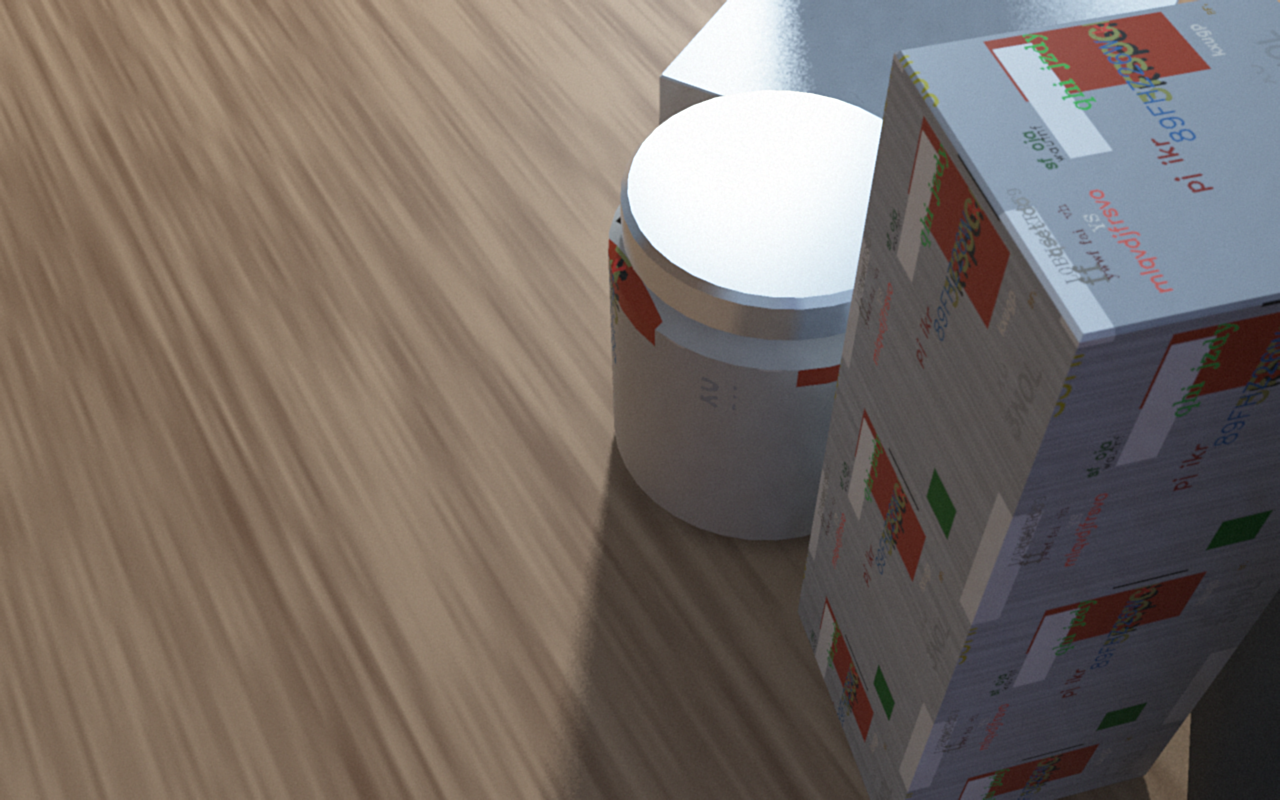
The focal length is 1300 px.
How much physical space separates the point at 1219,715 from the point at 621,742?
151 mm

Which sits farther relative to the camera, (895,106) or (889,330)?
(889,330)

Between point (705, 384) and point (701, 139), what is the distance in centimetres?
6.6

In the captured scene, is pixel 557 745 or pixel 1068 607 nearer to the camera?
pixel 1068 607

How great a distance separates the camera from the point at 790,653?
0.361m

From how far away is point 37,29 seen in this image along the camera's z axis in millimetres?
549

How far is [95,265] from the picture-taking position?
459mm

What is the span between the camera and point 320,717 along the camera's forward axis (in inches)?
13.77

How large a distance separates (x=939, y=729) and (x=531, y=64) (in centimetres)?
34.6

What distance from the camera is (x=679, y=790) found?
13.24 inches

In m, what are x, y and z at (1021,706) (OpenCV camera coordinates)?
(0.082, 0.066, 0.278)

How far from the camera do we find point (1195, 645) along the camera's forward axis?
27.7 centimetres

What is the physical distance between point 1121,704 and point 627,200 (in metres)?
0.167

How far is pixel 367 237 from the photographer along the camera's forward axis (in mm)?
468

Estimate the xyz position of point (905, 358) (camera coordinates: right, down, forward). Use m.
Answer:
(0.050, -0.008, 0.246)

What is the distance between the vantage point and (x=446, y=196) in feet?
1.579

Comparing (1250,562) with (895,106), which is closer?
(895,106)

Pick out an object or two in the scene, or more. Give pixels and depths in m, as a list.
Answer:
- jar (737, 304): 0.309 m
